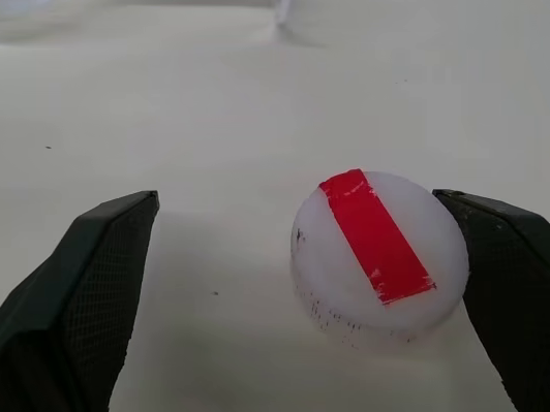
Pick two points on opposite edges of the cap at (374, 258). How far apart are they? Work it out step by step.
Real span ~ 3.4 cm
Opposite edges: (292, 258), (467, 258)
Span in pixels = 467 - 292 = 175 px
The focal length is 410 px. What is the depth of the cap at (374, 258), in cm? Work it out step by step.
Distance from the camera = focal length * real span / span in pixels = 410 * 3.4 / 175 = 8.0 cm
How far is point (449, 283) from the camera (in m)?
0.077
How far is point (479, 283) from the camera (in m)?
0.077
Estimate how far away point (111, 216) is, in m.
0.074
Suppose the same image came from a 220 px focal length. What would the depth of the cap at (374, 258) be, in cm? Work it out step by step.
Distance from the camera = focal length * real span / span in pixels = 220 * 3.4 / 175 = 4.3 cm
